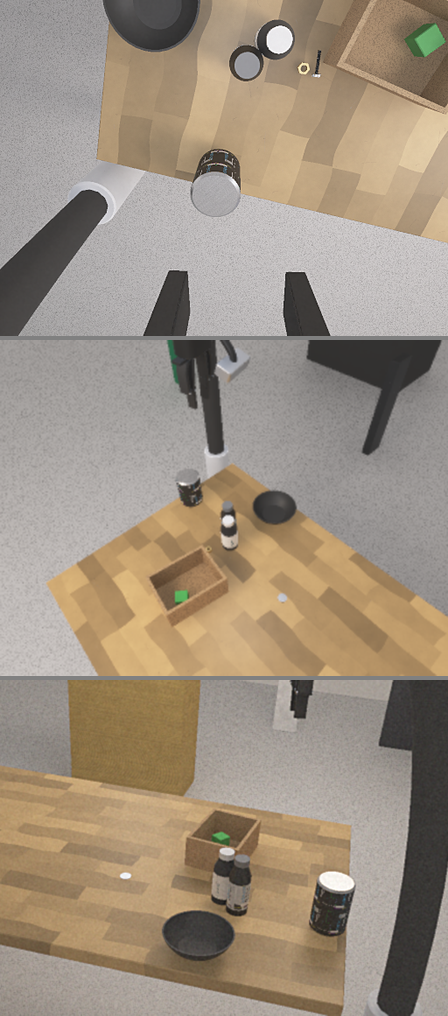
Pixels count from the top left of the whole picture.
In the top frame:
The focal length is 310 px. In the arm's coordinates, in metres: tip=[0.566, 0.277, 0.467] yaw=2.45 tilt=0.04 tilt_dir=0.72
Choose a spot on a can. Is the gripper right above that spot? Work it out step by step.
Can: at (216, 184)
Where the gripper would land: (237, 101)
Gap right in the image: about -0.030 m
Gap up in the image: about -0.099 m
Image right, in the arm's axes = (cos(yaw), sin(yaw)) = (cos(2.45), sin(2.45)) = (-0.770, 0.638)
Image up, in the arm's axes = (-sin(yaw), cos(yaw)) = (-0.638, -0.770)
Move = gap right * image right + gap up * image up = -0.030 * (-0.770, 0.638) + (-0.099) * (-0.638, -0.770) = (0.086, 0.057) m
Goal = tip + move = (0.566, 0.277) + (0.086, 0.057) = (0.652, 0.334) m
Distance to move = sqrt(0.086^2 + 0.057^2) = 0.103 m
Lined up (within 0.02 m)? 0.103 >= 0.02, so no
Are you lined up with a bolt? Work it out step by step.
Bolt: at (317, 66)
Where the gripper would land: (237, 101)
Gap right in the image: about 0.121 m
Gap up in the image: about 0.052 m
Image right, in the arm's axes = (cos(yaw), sin(yaw)) = (cos(2.45), sin(2.45)) = (-0.770, 0.638)
Image up, in the arm's axes = (-sin(yaw), cos(yaw)) = (-0.638, -0.770)
Move = gap right * image right + gap up * image up = 0.121 * (-0.770, 0.638) + 0.052 * (-0.638, -0.770) = (-0.126, 0.037) m
Goal = tip + move = (0.566, 0.277) + (-0.126, 0.037) = (0.440, 0.314) m
Distance to move = sqrt((-0.126)^2 + 0.037^2) = 0.131 m
Lined up (within 0.02 m)? 0.131 >= 0.02, so no
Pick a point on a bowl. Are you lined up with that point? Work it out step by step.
Bowl: at (152, 22)
Where the gripper would land: (237, 101)
Gap right in the image: about -0.127 m
Gap up in the image: about 0.118 m
Image right, in the arm's axes = (cos(yaw), sin(yaw)) = (cos(2.45), sin(2.45)) = (-0.770, 0.638)
Image up, in the arm's axes = (-sin(yaw), cos(yaw)) = (-0.638, -0.770)
Move = gap right * image right + gap up * image up = -0.127 * (-0.770, 0.638) + 0.118 * (-0.638, -0.770) = (0.023, -0.172) m
Goal = tip + move = (0.566, 0.277) + (0.023, -0.172) = (0.589, 0.105) m
Distance to move = sqrt(0.023^2 + (-0.172)^2) = 0.174 m
Lined up (within 0.02 m)? 0.174 >= 0.02, so no
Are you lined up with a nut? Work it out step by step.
Nut: at (306, 70)
Where the gripper would land: (237, 101)
Gap right in the image: about 0.106 m
Gap up in the image: about 0.046 m
Image right, in the arm's axes = (cos(yaw), sin(yaw)) = (cos(2.45), sin(2.45)) = (-0.770, 0.638)
Image up, in the arm's axes = (-sin(yaw), cos(yaw)) = (-0.638, -0.770)
Move = gap right * image right + gap up * image up = 0.106 * (-0.770, 0.638) + 0.046 * (-0.638, -0.770) = (-0.111, 0.032) m
Goal = tip + move = (0.566, 0.277) + (-0.111, 0.032) = (0.455, 0.309) m
Distance to move = sqrt((-0.111)^2 + 0.032^2) = 0.116 m
Lined up (within 0.02 m)? 0.116 >= 0.02, so no
